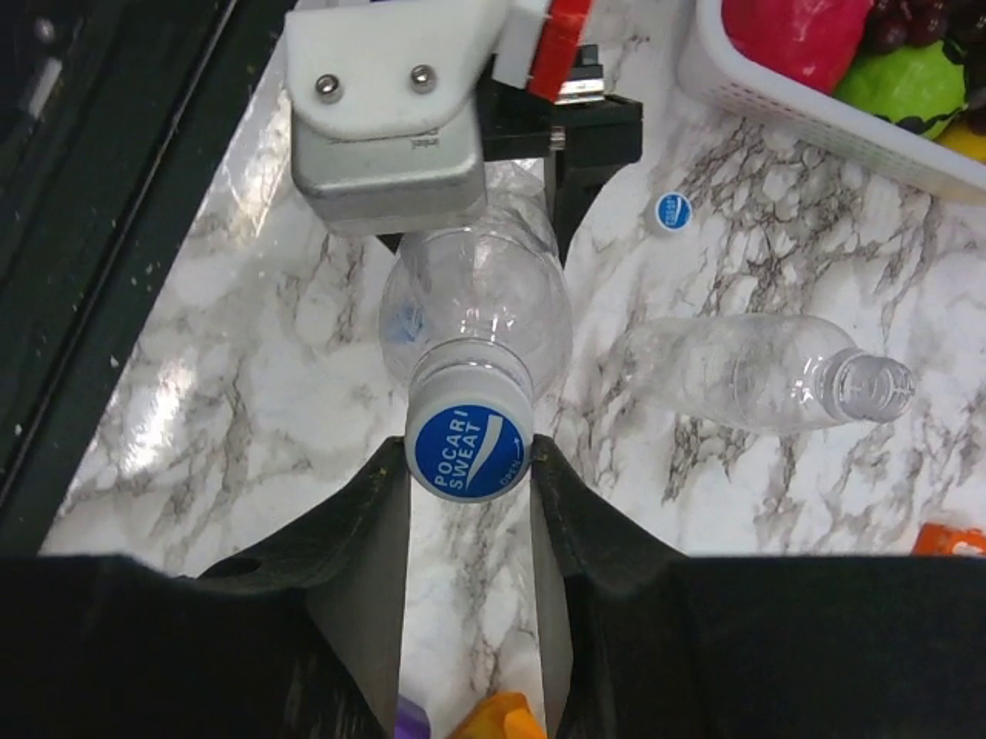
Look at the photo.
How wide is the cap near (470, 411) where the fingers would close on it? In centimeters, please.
2.7 centimetres.
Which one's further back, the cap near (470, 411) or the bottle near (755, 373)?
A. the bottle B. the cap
A. the bottle
